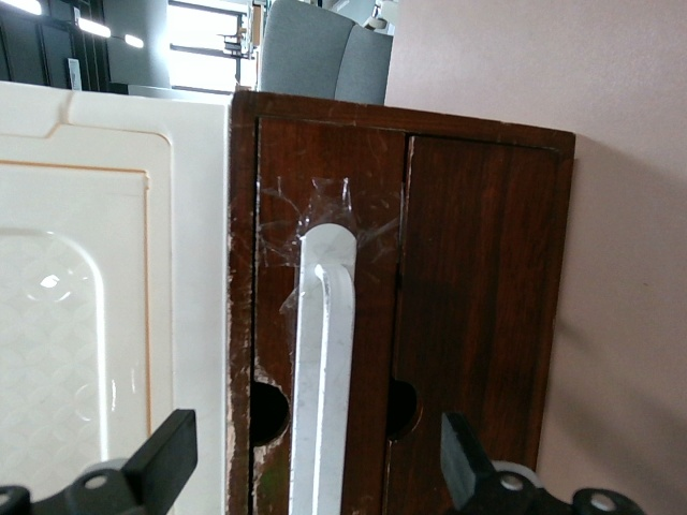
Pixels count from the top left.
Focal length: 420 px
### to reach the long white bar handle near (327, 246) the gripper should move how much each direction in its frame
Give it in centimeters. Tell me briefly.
Should be 0.3 cm right, 5.2 cm up and 6.4 cm forward.

